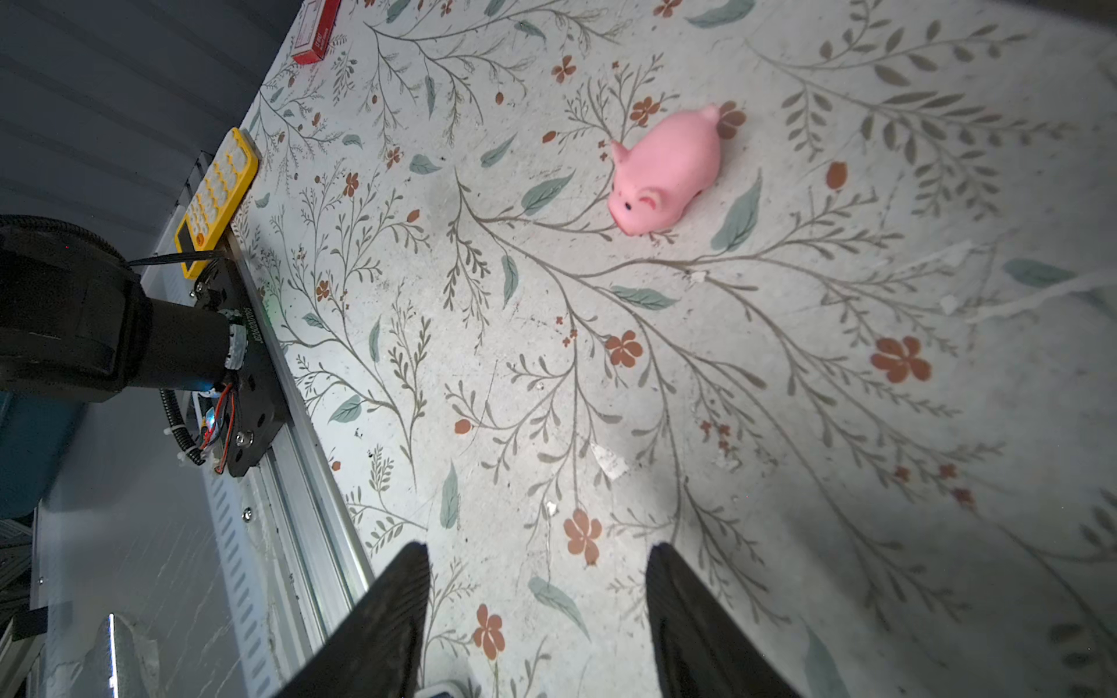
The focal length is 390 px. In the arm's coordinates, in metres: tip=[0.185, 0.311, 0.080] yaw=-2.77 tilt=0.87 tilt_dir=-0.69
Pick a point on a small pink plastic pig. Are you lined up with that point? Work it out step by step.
Small pink plastic pig: pixel (672, 163)
Spot straight below the gripper: (624, 519)
Gap right in the image ≈ 0.036 m
Gap up in the image ≈ 0.119 m
Image right, in the arm's axes = (cos(yaw), sin(yaw)) = (cos(-2.77), sin(-2.77)) = (-0.932, -0.363)
Image up, in the arm's axes = (-sin(yaw), cos(yaw)) = (0.363, -0.932)
Move = gap right × image right + gap up × image up = 0.036 × (-0.932, -0.363) + 0.119 × (0.363, -0.932) = (0.010, -0.124) m
Target = tip + move = (0.185, 0.311) + (0.010, -0.124) = (0.195, 0.187) m
Length of the move = √(0.010² + (-0.124)²) = 0.124 m
Lined up (within 0.02 m)? 0.124 ≥ 0.02, so no
